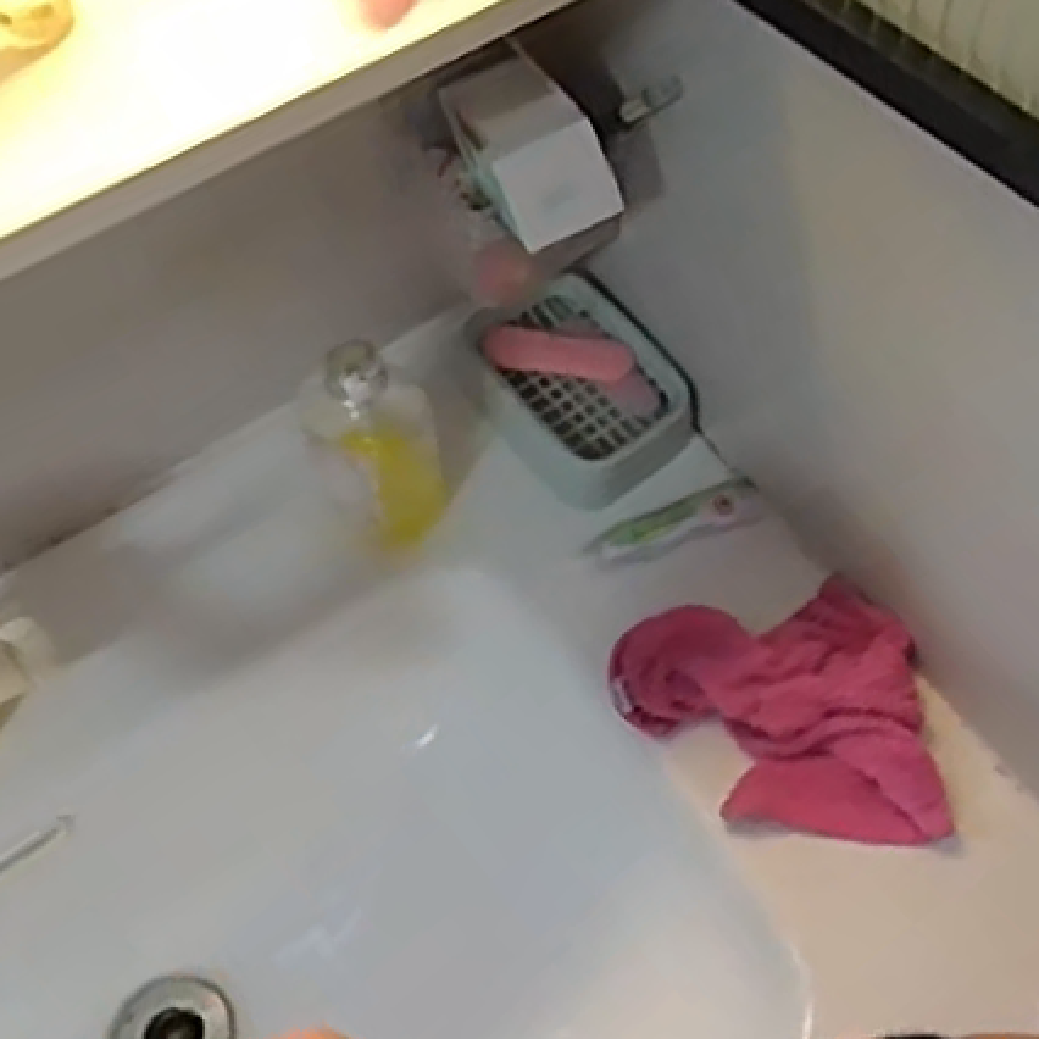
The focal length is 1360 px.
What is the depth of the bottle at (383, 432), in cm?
65.4
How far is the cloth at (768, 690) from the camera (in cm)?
67.3
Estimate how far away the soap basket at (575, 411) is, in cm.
75.4
